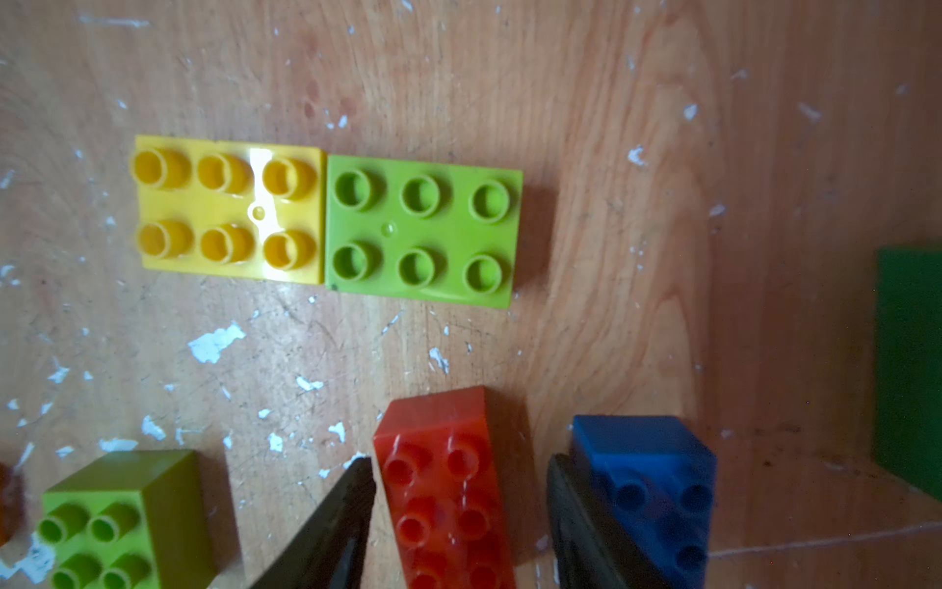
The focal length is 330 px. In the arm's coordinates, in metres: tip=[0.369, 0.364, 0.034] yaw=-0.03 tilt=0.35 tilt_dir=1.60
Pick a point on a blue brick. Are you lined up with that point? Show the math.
Blue brick: pixel (646, 458)
Spot straight below the gripper: (463, 476)
Offset right in the picture ~ 0.048 m
Offset up in the picture ~ 0.010 m
Picture right, in the arm's axes = (cos(yaw), sin(yaw)) = (cos(-0.03), sin(-0.03)) = (1.000, -0.030)
Picture up, in the arm's axes = (-sin(yaw), cos(yaw)) = (0.030, 1.000)
Move = offset right * picture right + offset up * picture up = 0.048 * (1.000, -0.030) + 0.010 * (0.030, 1.000) = (0.048, 0.009) m
New position = tip + move = (0.369, 0.364) + (0.048, 0.009) = (0.417, 0.373) m
Length of the move = sqrt(0.048**2 + 0.009**2) = 0.049 m
Lined up (within 0.02 m)? 0.049 >= 0.02, so no
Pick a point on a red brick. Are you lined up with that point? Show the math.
Red brick: pixel (442, 490)
Spot straight below the gripper: (463, 476)
Offset right in the picture ~ -0.006 m
Offset up in the picture ~ 0.000 m
Picture right, in the arm's axes = (cos(yaw), sin(yaw)) = (cos(-0.03), sin(-0.03)) = (1.000, -0.030)
Picture up, in the arm's axes = (-sin(yaw), cos(yaw)) = (0.030, 1.000)
Move = offset right * picture right + offset up * picture up = -0.006 * (1.000, -0.030) + 0.000 * (0.030, 1.000) = (-0.006, 0.000) m
New position = tip + move = (0.369, 0.364) + (-0.006, 0.000) = (0.363, 0.364) m
Length of the move = sqrt((-0.006)**2 + 0.000**2) = 0.006 m
Lined up (within 0.02 m)? 0.006 < 0.02, so yes
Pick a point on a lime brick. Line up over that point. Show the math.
Lime brick: pixel (424, 229)
Spot straight below the gripper: (463, 476)
Offset right in the picture ~ -0.011 m
Offset up in the picture ~ 0.065 m
Picture right, in the arm's axes = (cos(yaw), sin(yaw)) = (cos(-0.03), sin(-0.03)) = (1.000, -0.030)
Picture up, in the arm's axes = (-sin(yaw), cos(yaw)) = (0.030, 1.000)
Move = offset right * picture right + offset up * picture up = -0.011 * (1.000, -0.030) + 0.065 * (0.030, 1.000) = (-0.009, 0.065) m
New position = tip + move = (0.369, 0.364) + (-0.009, 0.065) = (0.360, 0.429) m
Length of the move = sqrt((-0.009)**2 + 0.065**2) = 0.066 m
Lined up before the move (within 0.02 m)? 0.066 >= 0.02, so no
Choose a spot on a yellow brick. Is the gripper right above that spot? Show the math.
Yellow brick: pixel (228, 209)
Spot straight below the gripper: (463, 476)
Offset right in the picture ~ -0.060 m
Offset up in the picture ~ 0.069 m
Picture right, in the arm's axes = (cos(yaw), sin(yaw)) = (cos(-0.03), sin(-0.03)) = (1.000, -0.030)
Picture up, in the arm's axes = (-sin(yaw), cos(yaw)) = (0.030, 1.000)
Move = offset right * picture right + offset up * picture up = -0.060 * (1.000, -0.030) + 0.069 * (0.030, 1.000) = (-0.058, 0.071) m
New position = tip + move = (0.369, 0.364) + (-0.058, 0.071) = (0.311, 0.435) m
Length of the move = sqrt((-0.058)**2 + 0.071**2) = 0.092 m
Lined up (within 0.02 m)? 0.092 >= 0.02, so no
